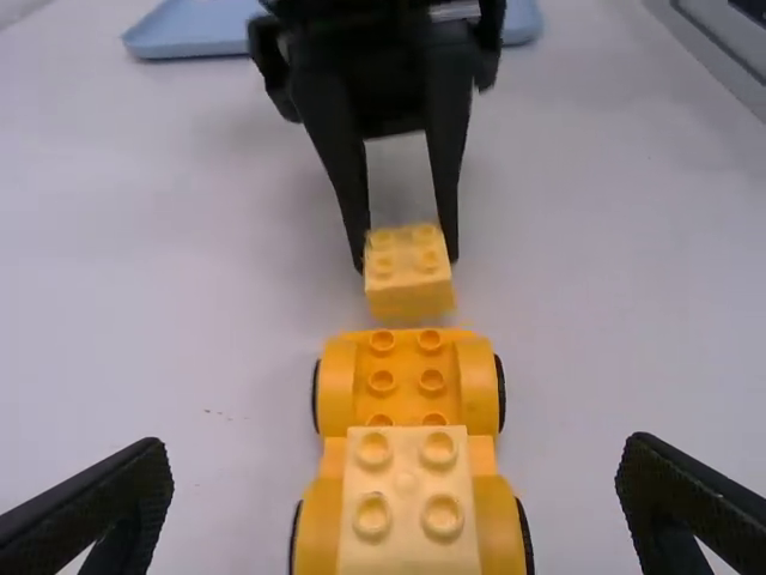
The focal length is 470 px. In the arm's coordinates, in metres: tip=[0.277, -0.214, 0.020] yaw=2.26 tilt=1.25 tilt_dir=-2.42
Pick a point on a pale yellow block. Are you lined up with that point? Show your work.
Pale yellow block: at (407, 516)
Where the gripper would land if lowered vertically: (405, 502)
Error right in the image ≈ 0.000 m
Error up in the image ≈ -0.003 m
Image right, in the arm's axes = (cos(yaw), sin(yaw)) = (cos(2.26), sin(2.26)) = (-0.636, 0.772)
Image up, in the arm's axes = (-sin(yaw), cos(yaw)) = (-0.772, -0.636)
Move = error right · image right + error up · image up = 0.000 · (-0.636, 0.772) + (-0.003) · (-0.772, -0.636) = (0.002, 0.002) m
Target = tip + move = (0.277, -0.214) + (0.002, 0.002) = (0.279, -0.212) m
Length of the move = √(0.002² + 0.002²) = 0.003 m
Lined up (within 0.02 m)? 0.003 < 0.02, so yes
